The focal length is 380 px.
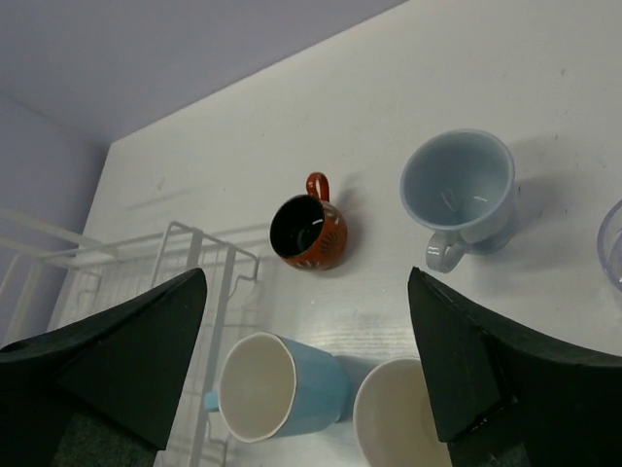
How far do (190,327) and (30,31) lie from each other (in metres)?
0.743

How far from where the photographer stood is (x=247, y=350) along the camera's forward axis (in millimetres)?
332

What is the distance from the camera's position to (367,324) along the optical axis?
39.1 centimetres

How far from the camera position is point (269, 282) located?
48.3 centimetres

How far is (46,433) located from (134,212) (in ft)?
2.401

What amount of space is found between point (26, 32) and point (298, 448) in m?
0.755

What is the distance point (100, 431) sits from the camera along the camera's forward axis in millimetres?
81

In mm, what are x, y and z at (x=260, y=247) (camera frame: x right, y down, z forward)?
(-77, 22, 512)

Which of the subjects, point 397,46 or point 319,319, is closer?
point 319,319

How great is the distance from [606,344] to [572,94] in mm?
232

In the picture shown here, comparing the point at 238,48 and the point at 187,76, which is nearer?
the point at 238,48

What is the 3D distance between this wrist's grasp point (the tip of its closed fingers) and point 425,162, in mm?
212

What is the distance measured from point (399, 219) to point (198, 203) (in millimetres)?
355

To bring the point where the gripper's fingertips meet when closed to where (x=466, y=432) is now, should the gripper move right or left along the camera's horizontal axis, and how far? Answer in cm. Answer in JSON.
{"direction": "right", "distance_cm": 4.1}

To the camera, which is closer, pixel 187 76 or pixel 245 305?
pixel 245 305

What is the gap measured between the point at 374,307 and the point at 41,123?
2.793ft

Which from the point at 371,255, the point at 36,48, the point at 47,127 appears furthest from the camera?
the point at 47,127

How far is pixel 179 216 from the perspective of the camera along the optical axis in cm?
64.2

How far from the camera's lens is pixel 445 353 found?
10.5cm

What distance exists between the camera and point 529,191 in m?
0.353

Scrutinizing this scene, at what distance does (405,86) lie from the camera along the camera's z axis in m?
0.478

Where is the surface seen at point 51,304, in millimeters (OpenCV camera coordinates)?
(-554, 151, 781)

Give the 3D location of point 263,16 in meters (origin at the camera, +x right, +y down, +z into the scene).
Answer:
(-0.082, -0.325, 0.572)

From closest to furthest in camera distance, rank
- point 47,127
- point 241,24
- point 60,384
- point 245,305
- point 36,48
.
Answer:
point 60,384 < point 245,305 < point 241,24 < point 36,48 < point 47,127

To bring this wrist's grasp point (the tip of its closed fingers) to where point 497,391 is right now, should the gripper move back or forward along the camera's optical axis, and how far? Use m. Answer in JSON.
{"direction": "back", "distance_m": 0.075}

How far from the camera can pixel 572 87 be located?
14.36 inches

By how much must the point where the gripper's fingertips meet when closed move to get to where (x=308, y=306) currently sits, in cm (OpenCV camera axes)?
(-0.6, 6.8, 28.9)
